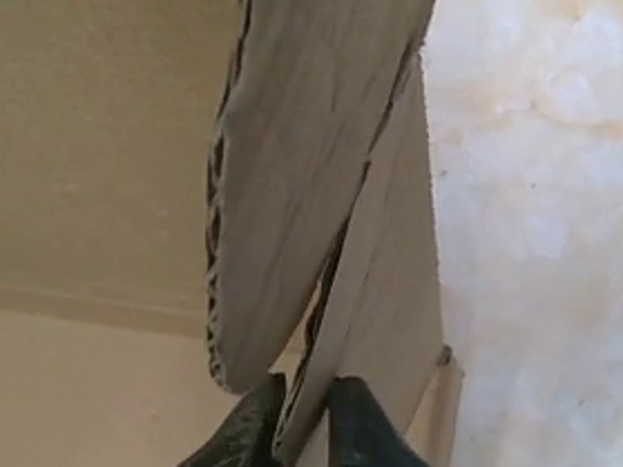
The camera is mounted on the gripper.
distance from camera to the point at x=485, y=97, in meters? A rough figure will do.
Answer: Roughly 0.37 m
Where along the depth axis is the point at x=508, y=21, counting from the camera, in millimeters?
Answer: Roughly 378 mm
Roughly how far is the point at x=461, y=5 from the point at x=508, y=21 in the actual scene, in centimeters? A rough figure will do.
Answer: Roughly 2 cm
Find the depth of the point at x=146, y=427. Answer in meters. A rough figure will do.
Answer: Roughly 0.34 m
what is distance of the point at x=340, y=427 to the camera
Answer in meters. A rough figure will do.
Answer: Roughly 0.12 m
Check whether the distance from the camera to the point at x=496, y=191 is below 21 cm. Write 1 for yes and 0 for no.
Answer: 0
